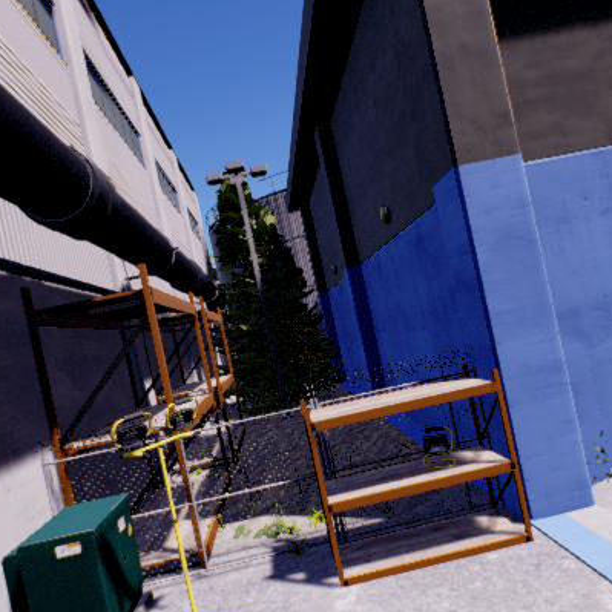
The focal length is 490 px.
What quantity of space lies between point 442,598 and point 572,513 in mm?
2551

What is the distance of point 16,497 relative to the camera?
6.17 metres

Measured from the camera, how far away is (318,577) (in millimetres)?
6412

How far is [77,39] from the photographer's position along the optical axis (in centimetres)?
1336

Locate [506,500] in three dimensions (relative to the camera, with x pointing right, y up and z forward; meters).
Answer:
(3.04, -2.96, 7.32)

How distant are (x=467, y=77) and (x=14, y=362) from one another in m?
7.53

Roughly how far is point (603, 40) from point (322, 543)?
875cm

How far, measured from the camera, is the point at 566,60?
303 inches

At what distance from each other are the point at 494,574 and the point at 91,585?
4665mm

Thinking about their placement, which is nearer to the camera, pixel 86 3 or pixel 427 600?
pixel 427 600

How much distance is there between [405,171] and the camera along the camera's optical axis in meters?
10.5

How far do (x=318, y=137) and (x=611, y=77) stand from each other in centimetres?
1072

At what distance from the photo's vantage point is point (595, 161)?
25.0 ft

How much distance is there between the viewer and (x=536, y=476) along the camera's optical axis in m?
6.74

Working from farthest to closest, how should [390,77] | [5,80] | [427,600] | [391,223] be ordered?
[391,223]
[390,77]
[5,80]
[427,600]

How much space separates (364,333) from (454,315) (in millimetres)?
7542

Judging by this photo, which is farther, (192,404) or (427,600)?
(192,404)

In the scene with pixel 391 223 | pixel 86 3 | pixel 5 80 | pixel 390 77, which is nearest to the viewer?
pixel 5 80

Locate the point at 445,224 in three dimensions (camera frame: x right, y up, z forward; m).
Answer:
(2.14, 1.23, 7.65)

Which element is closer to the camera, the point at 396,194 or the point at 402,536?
the point at 402,536

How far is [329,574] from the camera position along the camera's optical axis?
21.1 feet

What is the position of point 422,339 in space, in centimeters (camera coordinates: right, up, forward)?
(275, -82, 1163)

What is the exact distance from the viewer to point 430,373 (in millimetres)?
11545
